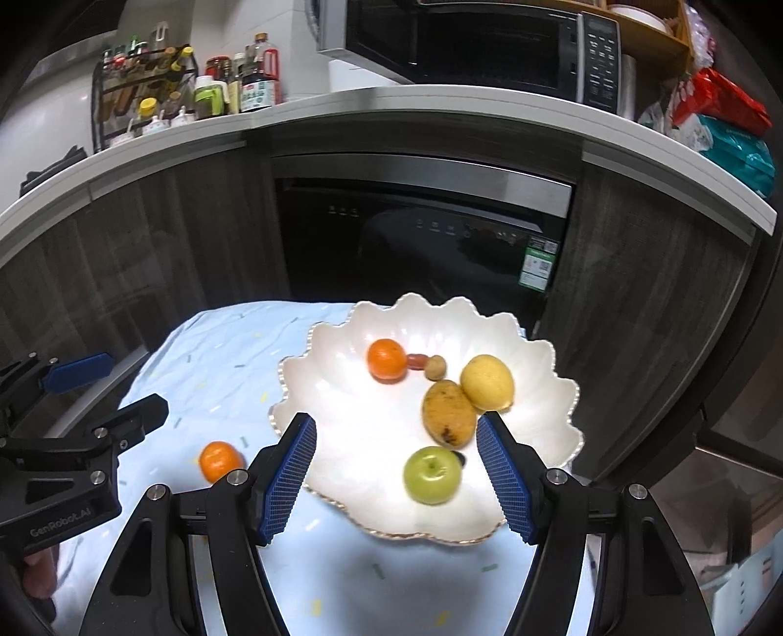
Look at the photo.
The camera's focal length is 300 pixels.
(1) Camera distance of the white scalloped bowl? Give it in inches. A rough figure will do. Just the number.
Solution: 13
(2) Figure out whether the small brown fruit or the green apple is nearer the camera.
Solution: green apple
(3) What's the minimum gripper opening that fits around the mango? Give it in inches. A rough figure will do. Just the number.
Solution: 2
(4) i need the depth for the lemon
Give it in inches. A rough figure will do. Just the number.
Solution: 11
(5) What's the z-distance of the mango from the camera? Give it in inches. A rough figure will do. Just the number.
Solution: 10
